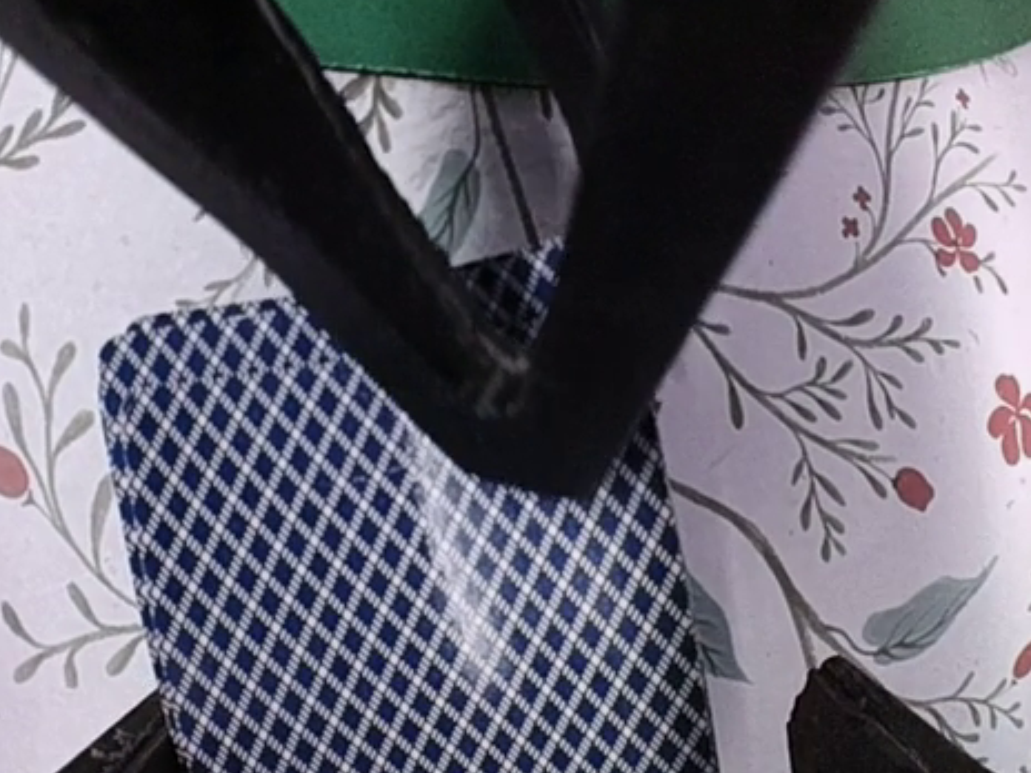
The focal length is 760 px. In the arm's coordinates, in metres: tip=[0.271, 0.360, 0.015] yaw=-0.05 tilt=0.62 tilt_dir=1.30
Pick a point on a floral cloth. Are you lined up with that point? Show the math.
Floral cloth: at (934, 403)
Going straight down, the gripper lands at: (511, 714)
Offset right in the picture: about 0.077 m
Offset up in the picture: about 0.041 m
Picture right, in the arm's axes = (cos(yaw), sin(yaw)) = (cos(-0.05), sin(-0.05)) = (0.999, -0.050)
Picture up, in the arm's axes = (-sin(yaw), cos(yaw)) = (0.050, 0.999)
Move = offset right * picture right + offset up * picture up = 0.077 * (0.999, -0.050) + 0.041 * (0.050, 0.999) = (0.079, 0.037) m
Goal = tip + move = (0.271, 0.360) + (0.079, 0.037) = (0.350, 0.397) m
Length of the move = sqrt(0.079^2 + 0.037^2) = 0.087 m
Lined up (within 0.02 m)? 0.087 >= 0.02, so no
